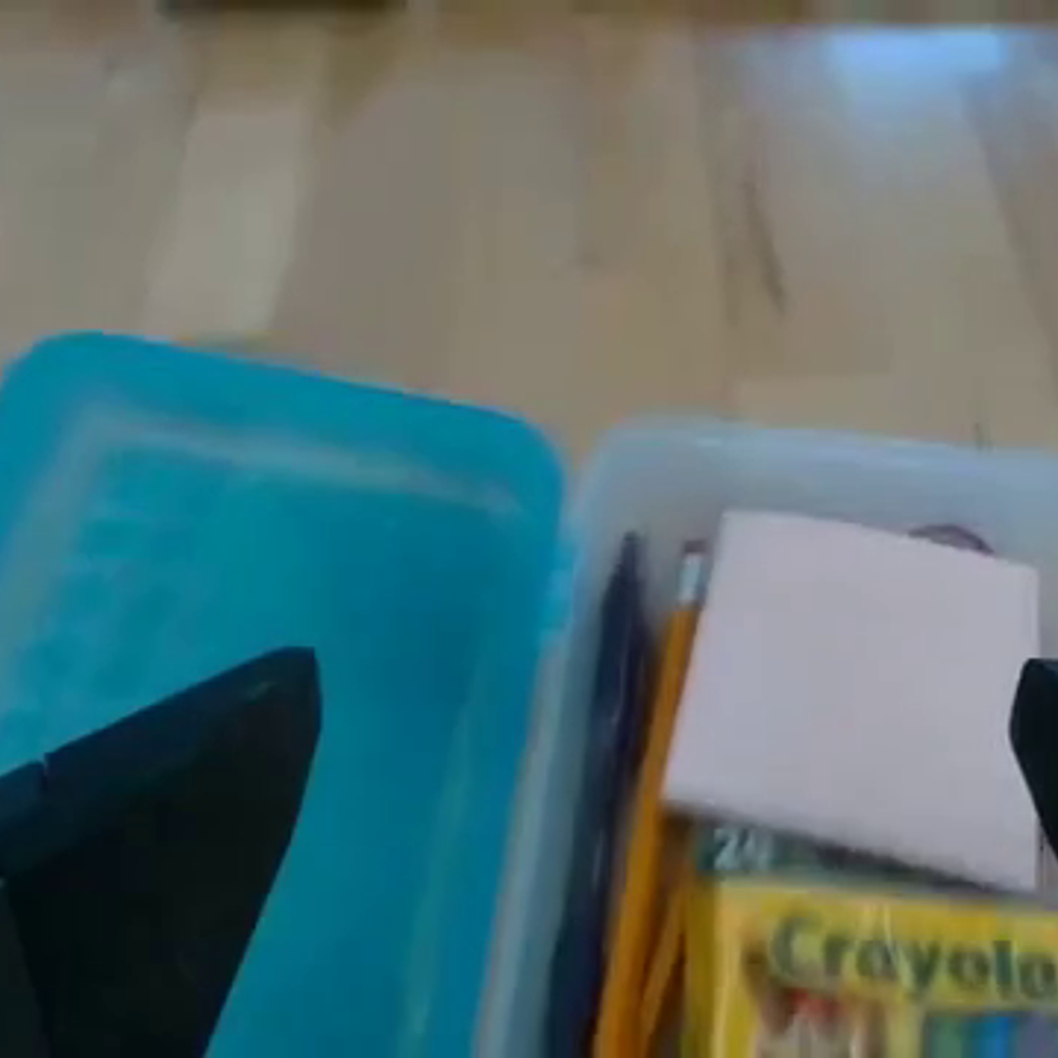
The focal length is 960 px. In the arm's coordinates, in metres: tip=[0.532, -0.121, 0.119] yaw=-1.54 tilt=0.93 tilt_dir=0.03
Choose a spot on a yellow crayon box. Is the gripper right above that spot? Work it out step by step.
Yellow crayon box: at (897, 956)
Spot straight below the gripper: (635, 886)
Gap right in the image ≈ 0.041 m
Gap up in the image ≈ -0.016 m
Image right, in the arm's axes = (cos(yaw), sin(yaw)) = (cos(-1.54), sin(-1.54)) = (0.031, -1.000)
Image up, in the arm's axes = (-sin(yaw), cos(yaw)) = (1.000, 0.031)
Move = gap right × image right + gap up × image up = 0.041 × (0.031, -1.000) + (-0.016) × (1.000, 0.031) = (-0.015, -0.041) m
Target = tip + move = (0.532, -0.121) + (-0.015, -0.041) = (0.517, -0.162) m
Distance to move = √((-0.015)² + (-0.041)²) = 0.044 m
Lined up (within 0.02 m)? 0.044 ≥ 0.02, so no
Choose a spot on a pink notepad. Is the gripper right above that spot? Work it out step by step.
Pink notepad: at (853, 692)
Spot straight below the gripper: (635, 886)
Gap right in the image ≈ 0.047 m
Gap up in the image ≈ 0.039 m
Image right, in the arm's axes = (cos(yaw), sin(yaw)) = (cos(-1.54), sin(-1.54)) = (0.031, -1.000)
Image up, in the arm's axes = (-sin(yaw), cos(yaw)) = (1.000, 0.031)
Move = gap right × image right + gap up × image up = 0.047 × (0.031, -1.000) + 0.039 × (1.000, 0.031) = (0.040, -0.046) m
Target = tip + move = (0.532, -0.121) + (0.040, -0.046) = (0.572, -0.167) m
Distance to move = √(0.040² + (-0.046)²) = 0.061 m
Lined up (within 0.02 m)? 0.061 ≥ 0.02, so no
